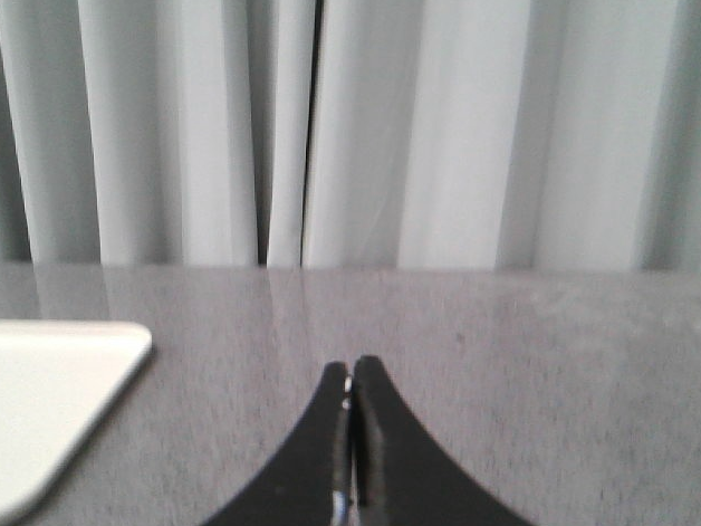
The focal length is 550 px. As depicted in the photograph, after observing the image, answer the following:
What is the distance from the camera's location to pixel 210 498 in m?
0.296

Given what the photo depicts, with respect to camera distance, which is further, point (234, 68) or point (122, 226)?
point (122, 226)

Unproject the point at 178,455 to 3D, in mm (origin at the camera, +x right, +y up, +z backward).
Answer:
(-101, -113, -327)

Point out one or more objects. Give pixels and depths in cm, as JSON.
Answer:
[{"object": "plate", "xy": [57, 398], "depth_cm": 37.7}]

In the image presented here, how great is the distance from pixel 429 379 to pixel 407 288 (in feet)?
0.631

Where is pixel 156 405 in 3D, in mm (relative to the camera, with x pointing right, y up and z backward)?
(-131, -97, -376)

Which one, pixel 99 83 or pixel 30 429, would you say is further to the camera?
pixel 99 83

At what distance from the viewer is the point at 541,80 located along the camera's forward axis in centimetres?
62.2

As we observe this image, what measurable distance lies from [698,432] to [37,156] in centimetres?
69.2

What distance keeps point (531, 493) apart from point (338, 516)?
278mm

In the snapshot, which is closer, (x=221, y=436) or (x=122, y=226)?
(x=221, y=436)

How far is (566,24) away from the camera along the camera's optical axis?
2.031ft

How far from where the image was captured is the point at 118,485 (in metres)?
0.303

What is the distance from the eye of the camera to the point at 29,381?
398mm

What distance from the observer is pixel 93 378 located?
0.401 metres

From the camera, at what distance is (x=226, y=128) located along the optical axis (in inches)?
23.91

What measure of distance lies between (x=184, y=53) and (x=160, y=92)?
0.200ft

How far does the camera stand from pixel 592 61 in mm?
624
